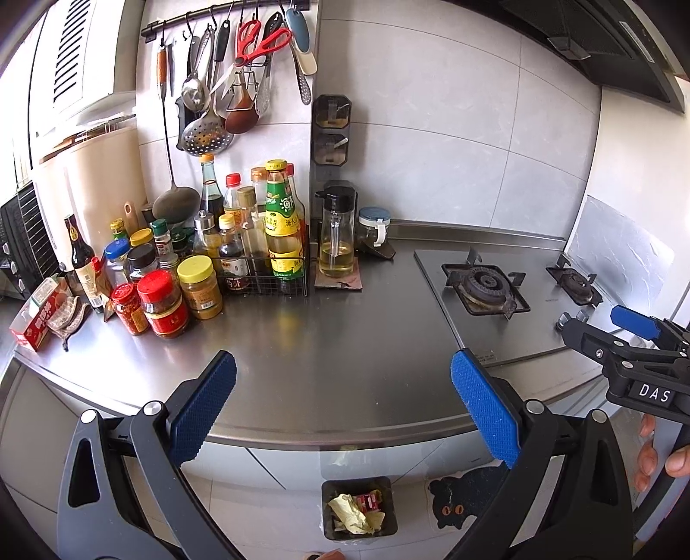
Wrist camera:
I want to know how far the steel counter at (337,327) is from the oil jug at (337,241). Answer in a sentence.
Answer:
The distance separating the steel counter at (337,327) and the oil jug at (337,241) is roughly 7.1 in.
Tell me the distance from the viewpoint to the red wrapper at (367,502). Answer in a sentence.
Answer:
The distance from the camera to the red wrapper at (367,502) is 21.9 in.
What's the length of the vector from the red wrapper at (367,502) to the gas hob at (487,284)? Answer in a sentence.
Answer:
As the crow flies, the red wrapper at (367,502) to the gas hob at (487,284) is 27.1 in.
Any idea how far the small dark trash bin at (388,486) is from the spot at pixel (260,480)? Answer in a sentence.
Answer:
The Euclidean distance from the small dark trash bin at (388,486) to the spot at pixel (260,480) measures 15.4 in.
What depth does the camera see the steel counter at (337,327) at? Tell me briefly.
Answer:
The steel counter at (337,327) sits 19.1 in from the camera.
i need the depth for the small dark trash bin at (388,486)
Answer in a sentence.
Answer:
The camera sees the small dark trash bin at (388,486) at a depth of 23.3 in.
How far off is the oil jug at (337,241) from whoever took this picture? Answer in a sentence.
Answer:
The oil jug at (337,241) has a depth from the camera of 21.6 in.
